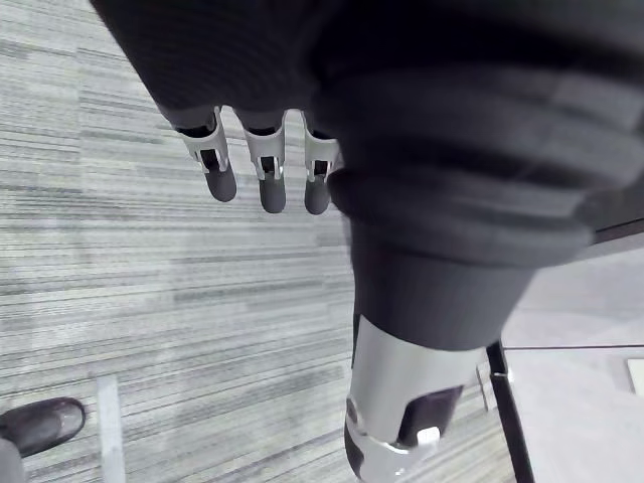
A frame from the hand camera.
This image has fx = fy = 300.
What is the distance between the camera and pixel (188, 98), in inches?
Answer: Somewhere near 3.3in.
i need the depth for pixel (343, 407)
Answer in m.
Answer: Close to 0.674m.
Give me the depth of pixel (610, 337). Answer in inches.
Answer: Looks like 29.2in.
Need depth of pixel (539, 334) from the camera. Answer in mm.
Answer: That's 883mm.
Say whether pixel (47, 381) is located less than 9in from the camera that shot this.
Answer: no
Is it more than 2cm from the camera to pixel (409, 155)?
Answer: yes
